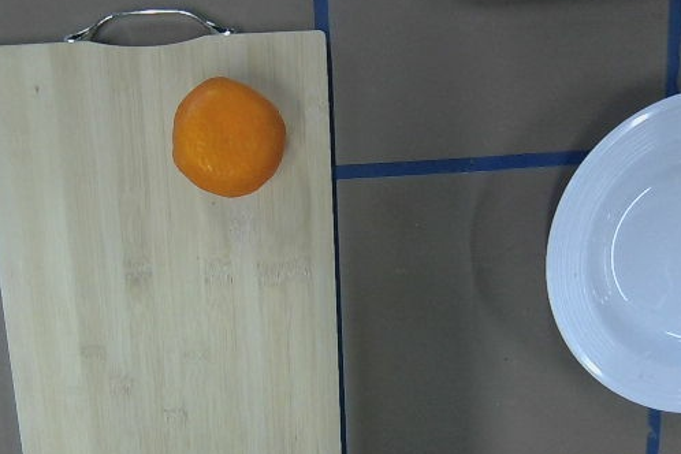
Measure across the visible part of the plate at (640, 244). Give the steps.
Physical span ≈ 20.1 cm
Edge pixels: (639, 112), (639, 402)
Span in pixels = 402 - 112 = 290 px
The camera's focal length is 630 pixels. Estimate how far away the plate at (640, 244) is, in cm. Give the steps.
Depth = focal length · physical span / span in pixels = 630 · 20.1 / 290 = 43.7 cm
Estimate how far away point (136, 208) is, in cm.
44.7
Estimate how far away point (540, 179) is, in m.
0.454
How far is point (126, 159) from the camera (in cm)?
44.1
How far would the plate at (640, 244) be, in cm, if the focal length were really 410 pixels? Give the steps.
Depth = focal length · physical span / span in pixels = 410 · 20.1 / 290 = 28.4 cm
